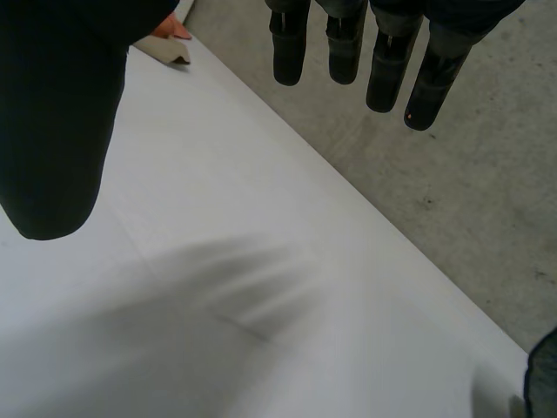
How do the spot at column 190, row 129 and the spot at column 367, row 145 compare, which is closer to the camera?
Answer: spot at column 190, row 129
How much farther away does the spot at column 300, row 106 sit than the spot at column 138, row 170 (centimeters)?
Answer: 48.1
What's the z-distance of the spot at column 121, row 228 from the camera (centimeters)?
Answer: 22.0
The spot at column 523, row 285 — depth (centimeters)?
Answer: 55.7
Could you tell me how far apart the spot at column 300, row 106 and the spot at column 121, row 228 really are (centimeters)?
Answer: 61.0
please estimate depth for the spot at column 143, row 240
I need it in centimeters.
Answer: 22.4
